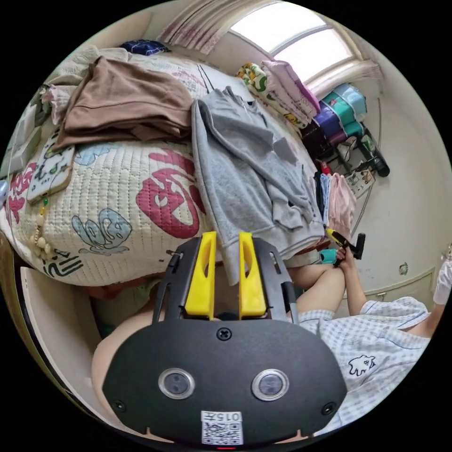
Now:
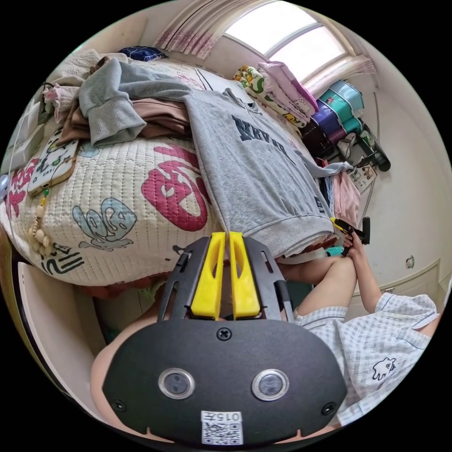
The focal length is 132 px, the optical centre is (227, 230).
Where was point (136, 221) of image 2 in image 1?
[132, 230]
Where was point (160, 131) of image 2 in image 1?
[155, 134]
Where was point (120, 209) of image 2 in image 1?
[117, 219]
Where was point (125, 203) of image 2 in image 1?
[120, 213]
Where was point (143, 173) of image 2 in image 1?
[138, 183]
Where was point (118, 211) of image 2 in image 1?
[115, 221]
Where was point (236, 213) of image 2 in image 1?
[226, 220]
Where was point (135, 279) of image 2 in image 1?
[131, 279]
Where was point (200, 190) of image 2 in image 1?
[193, 199]
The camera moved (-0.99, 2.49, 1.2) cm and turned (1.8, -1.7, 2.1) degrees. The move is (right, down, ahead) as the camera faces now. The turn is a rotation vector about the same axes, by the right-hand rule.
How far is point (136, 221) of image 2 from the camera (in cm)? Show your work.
Match in image 1: (132, 230)
Lens distortion: too large to triangulate
Depth by eye ≈ 16.6 cm
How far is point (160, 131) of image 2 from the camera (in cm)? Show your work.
Match in image 1: (155, 134)
Lens distortion: too large to triangulate
Depth by eye ≈ 22.6 cm
